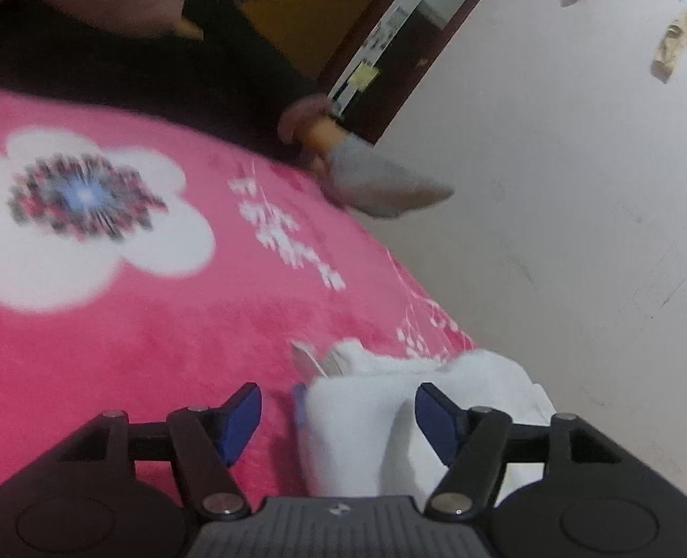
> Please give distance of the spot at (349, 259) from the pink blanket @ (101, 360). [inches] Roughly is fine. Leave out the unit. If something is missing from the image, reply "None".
12
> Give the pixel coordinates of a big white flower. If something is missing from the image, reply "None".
(70, 219)
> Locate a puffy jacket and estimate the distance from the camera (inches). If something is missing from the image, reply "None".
None
